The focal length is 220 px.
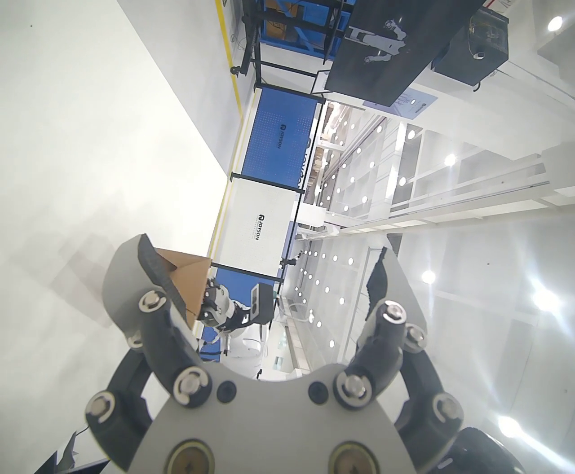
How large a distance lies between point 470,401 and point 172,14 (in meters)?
6.17

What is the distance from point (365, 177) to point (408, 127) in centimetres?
154.1

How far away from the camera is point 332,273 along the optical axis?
7.06 meters

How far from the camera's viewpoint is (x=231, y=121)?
8.926 ft

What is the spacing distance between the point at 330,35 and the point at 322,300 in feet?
21.45

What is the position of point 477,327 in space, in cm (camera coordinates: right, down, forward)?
(365.2, 156.2, 363.0)

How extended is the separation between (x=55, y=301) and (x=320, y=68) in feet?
11.52

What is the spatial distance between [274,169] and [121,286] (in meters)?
3.50

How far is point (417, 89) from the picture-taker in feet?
8.10

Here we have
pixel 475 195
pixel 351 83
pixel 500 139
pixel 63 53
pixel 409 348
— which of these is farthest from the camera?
pixel 475 195

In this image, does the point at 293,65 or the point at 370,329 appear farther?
the point at 293,65

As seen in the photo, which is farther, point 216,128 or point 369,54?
point 216,128

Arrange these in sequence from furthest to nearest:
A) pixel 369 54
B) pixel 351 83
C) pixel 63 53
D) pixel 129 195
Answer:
pixel 351 83
pixel 369 54
pixel 129 195
pixel 63 53

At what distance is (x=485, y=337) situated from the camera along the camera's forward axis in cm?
347.8

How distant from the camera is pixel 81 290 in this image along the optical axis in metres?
0.27

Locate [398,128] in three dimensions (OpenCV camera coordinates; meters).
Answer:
(2.835, -2.574, 4.781)

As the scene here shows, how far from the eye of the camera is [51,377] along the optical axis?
247 mm

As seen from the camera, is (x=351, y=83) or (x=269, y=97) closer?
(x=351, y=83)

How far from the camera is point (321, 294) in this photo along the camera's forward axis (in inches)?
278.32

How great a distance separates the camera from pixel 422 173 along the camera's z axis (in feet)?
14.40

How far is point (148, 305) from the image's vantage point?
0.236 ft

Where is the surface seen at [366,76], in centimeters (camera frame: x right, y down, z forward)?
(92.7, -166.6, 209.1)

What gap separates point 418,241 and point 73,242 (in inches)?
237.02
